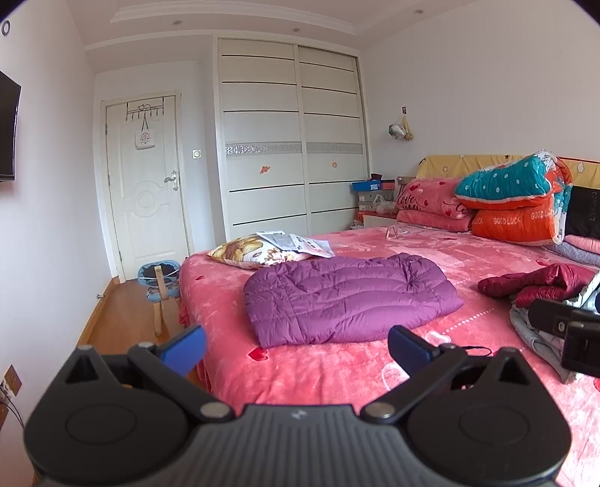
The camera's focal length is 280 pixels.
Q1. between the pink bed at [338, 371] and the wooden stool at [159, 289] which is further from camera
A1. wooden stool

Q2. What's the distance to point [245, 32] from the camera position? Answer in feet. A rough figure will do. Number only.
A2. 7

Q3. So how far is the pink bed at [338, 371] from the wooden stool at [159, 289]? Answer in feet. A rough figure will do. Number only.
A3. 4

